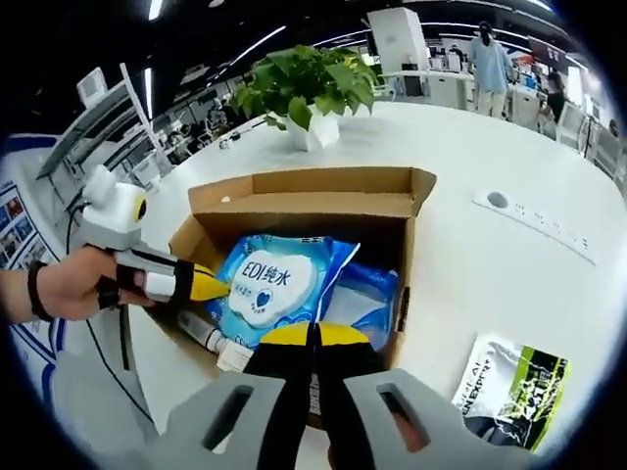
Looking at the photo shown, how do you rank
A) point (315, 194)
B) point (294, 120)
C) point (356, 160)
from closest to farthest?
point (315, 194) < point (294, 120) < point (356, 160)

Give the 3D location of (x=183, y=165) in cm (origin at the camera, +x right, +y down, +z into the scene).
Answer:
(-86.1, -43.3, 111.6)

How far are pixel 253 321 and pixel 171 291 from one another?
9.4 centimetres

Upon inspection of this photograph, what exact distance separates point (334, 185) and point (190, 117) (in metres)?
6.383

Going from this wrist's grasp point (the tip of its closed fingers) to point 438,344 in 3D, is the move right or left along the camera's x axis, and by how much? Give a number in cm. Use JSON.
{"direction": "right", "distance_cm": 10.4}

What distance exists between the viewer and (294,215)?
7.80 inches

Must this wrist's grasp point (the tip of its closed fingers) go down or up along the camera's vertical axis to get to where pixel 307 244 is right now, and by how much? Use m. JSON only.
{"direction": "up", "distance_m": 0.045}

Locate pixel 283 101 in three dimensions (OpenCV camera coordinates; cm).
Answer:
(-7.0, -29.6, 39.8)

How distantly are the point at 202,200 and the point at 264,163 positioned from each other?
0.326 metres

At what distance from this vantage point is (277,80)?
0.346 metres

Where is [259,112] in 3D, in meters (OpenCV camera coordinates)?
(-0.135, -0.293, 0.432)

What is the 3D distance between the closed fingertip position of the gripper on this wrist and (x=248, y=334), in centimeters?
6.9

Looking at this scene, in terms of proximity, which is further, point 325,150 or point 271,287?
point 325,150

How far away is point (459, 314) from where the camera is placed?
0.511ft

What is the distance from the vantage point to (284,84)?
360 millimetres

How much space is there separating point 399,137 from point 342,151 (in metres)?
0.155

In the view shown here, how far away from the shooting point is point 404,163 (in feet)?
1.208

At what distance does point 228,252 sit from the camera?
300 mm

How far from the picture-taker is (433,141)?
15.94 inches

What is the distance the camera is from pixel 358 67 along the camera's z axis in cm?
36.6

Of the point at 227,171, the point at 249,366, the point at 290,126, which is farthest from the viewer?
the point at 227,171

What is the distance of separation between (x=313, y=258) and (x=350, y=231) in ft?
0.141

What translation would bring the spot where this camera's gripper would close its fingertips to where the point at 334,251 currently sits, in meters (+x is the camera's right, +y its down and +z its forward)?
(0.004, -0.040, 0.030)

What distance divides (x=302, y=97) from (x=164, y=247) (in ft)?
1.598

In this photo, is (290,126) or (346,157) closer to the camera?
(346,157)

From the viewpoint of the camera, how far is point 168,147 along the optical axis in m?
4.108

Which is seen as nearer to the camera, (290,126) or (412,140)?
(412,140)
